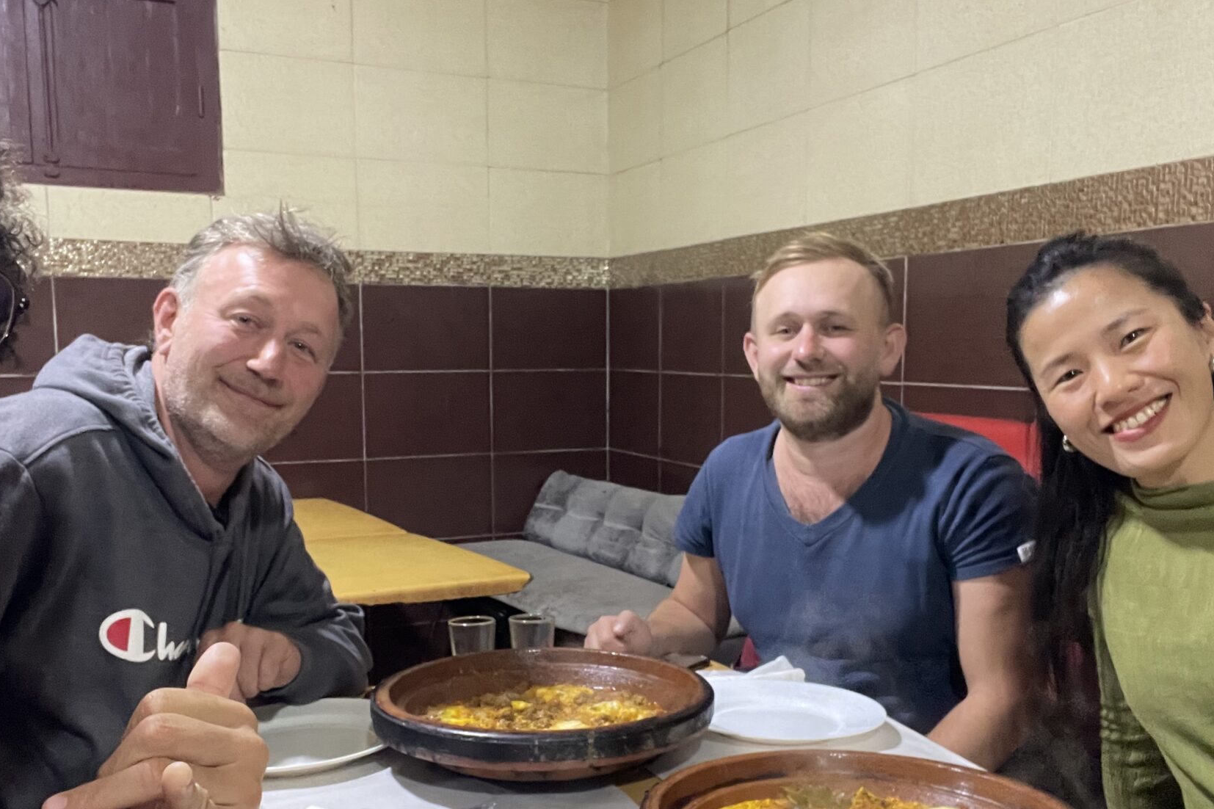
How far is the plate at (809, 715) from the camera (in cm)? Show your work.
Edge pixels: (714, 703), (885, 723)
Actual size: about 20.9 cm
Size in the image = sqrt((885 - 714)^2 + (723 - 703)^2) = 172 px
Focal length: about 1250 px
Depth = focal length * actual size / size in the image = 1250 * 20.9 / 172 = 151.9 cm
